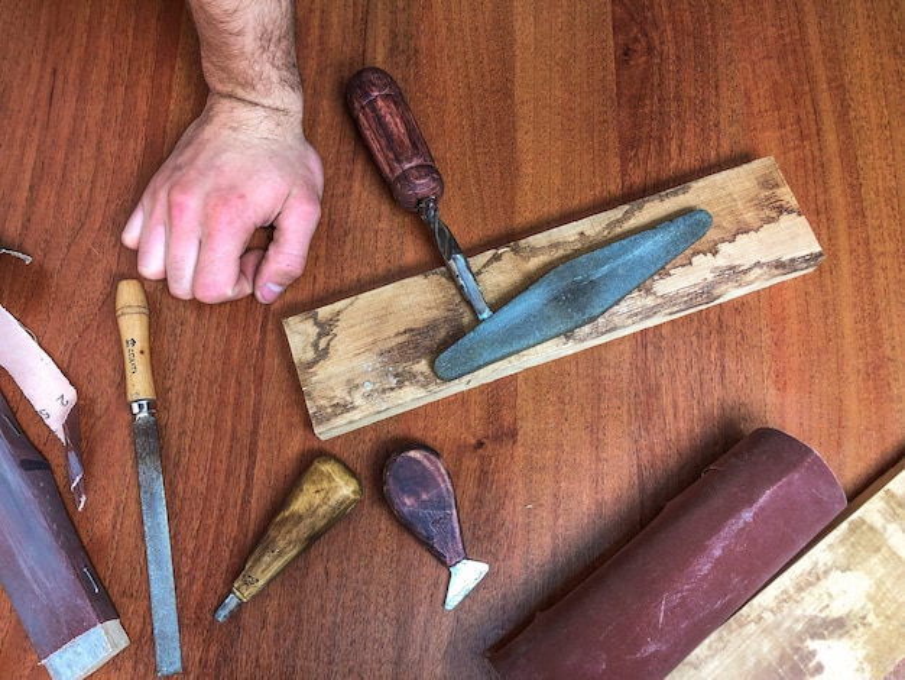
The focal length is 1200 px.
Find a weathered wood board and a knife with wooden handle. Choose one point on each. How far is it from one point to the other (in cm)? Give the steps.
Weathered wood board: at (431, 310), depth ≈ 71.9 cm
Knife with wooden handle: at (431, 514), depth ≈ 69.9 cm
Offset in the image plane ≈ 11.9 cm
Depth offset = 71.9 - 69.9 = 2.0 cm
Total distance = √(offset in the image plane² + depth offset²) = √(11.9² + 2.0²) = 12.1 cm
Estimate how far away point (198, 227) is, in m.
0.724
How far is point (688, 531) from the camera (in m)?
0.671
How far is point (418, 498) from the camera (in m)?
0.699
